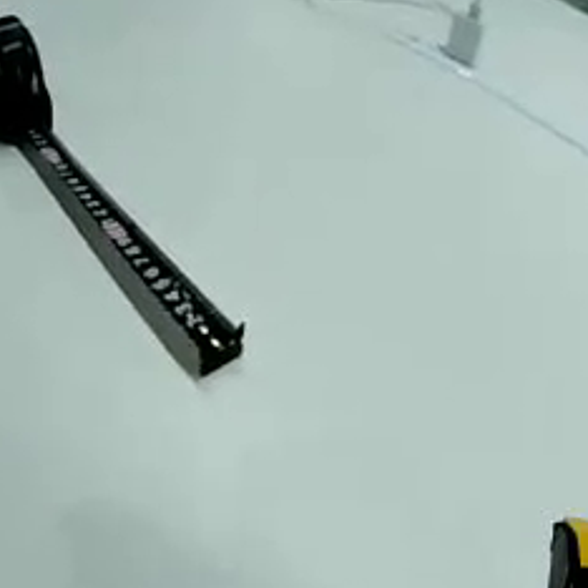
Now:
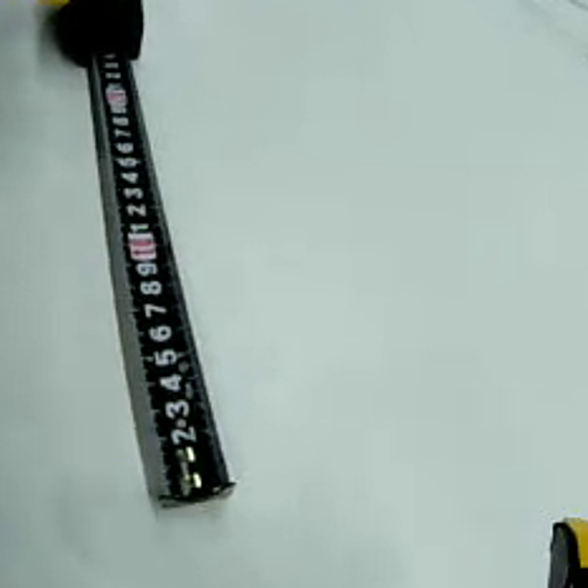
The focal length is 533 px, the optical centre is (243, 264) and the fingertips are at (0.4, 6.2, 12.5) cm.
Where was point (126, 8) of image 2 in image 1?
[37, 97]
